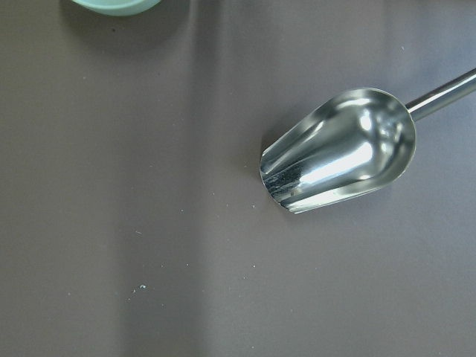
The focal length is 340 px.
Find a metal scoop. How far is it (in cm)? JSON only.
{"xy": [352, 146], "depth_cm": 33.4}
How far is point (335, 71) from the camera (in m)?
0.36
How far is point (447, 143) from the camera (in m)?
0.36
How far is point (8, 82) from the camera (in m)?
0.36
